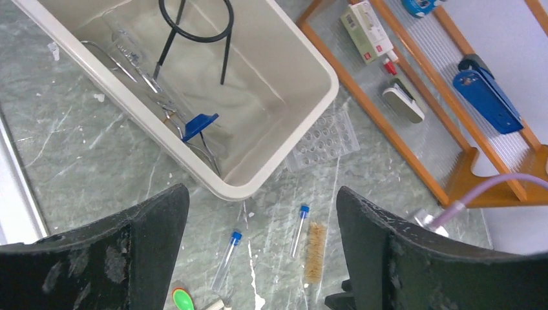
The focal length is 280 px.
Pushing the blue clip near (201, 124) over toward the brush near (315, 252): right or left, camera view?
right
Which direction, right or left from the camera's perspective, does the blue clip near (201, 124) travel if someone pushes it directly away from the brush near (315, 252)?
left
